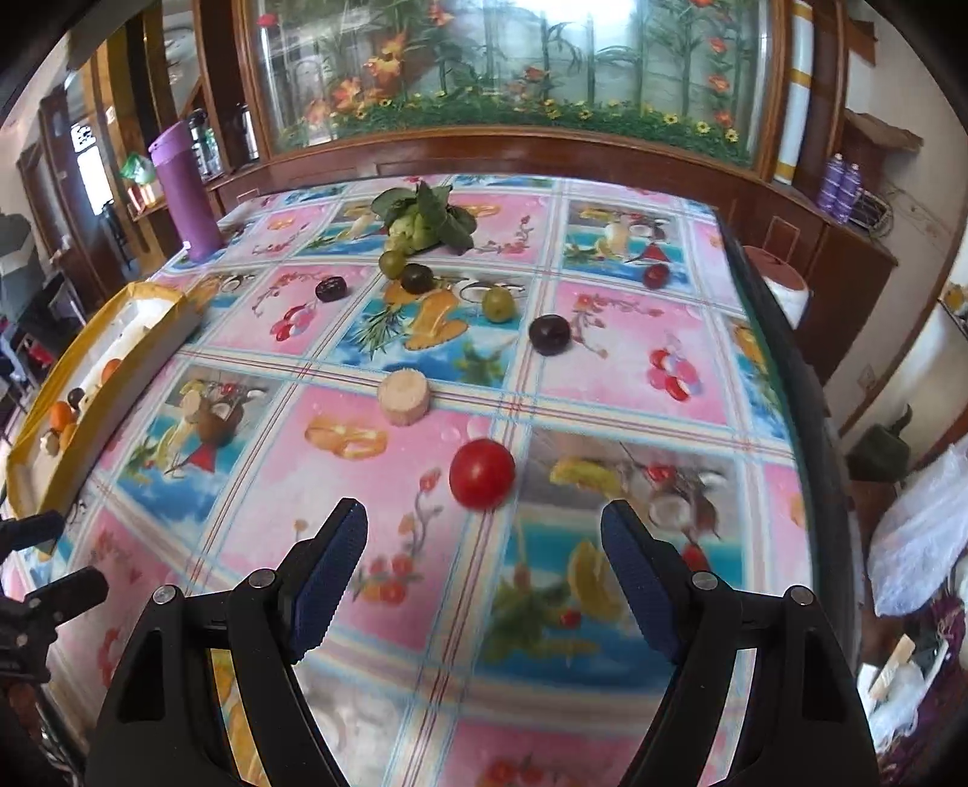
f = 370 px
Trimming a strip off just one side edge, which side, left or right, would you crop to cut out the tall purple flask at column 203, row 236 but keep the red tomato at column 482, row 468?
left
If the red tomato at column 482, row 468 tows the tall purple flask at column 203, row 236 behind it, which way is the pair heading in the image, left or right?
right
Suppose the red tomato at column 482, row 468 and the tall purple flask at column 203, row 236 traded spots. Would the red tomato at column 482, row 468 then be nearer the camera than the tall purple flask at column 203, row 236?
no
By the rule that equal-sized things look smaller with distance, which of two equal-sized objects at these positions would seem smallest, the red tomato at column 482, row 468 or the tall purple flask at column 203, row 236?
the tall purple flask
